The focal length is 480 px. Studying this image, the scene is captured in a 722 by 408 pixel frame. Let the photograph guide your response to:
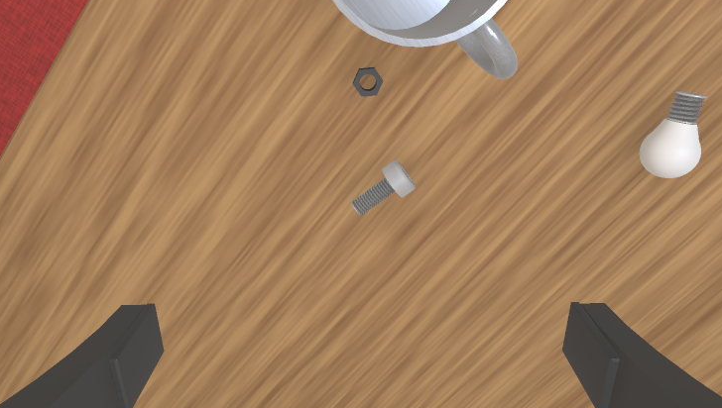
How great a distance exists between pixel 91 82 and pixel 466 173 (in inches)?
9.61

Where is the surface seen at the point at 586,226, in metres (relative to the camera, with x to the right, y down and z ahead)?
(0.158, 0.016, 0.340)

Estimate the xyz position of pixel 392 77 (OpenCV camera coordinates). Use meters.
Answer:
(0.019, -0.078, 0.298)

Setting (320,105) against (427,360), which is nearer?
(320,105)

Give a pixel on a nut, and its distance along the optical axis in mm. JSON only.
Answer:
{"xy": [367, 91], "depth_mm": 292}

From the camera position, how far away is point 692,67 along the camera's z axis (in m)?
0.301

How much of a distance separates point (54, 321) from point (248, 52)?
249 mm

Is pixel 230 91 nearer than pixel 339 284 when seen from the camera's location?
Yes

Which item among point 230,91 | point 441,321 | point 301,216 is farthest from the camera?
point 441,321

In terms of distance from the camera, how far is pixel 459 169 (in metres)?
0.322

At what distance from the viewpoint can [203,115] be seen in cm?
30.3

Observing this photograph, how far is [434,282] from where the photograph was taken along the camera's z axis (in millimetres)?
354

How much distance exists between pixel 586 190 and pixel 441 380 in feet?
0.602

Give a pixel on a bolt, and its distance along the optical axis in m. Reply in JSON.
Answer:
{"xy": [385, 187], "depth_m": 0.310}

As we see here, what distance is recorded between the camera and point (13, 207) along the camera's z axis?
0.323m

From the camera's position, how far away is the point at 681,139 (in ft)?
0.949

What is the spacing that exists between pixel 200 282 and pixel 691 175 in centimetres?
34.7

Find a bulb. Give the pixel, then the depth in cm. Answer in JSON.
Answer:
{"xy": [674, 139], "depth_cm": 29.1}

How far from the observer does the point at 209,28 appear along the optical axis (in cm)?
28.4

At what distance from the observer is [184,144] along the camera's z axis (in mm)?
310
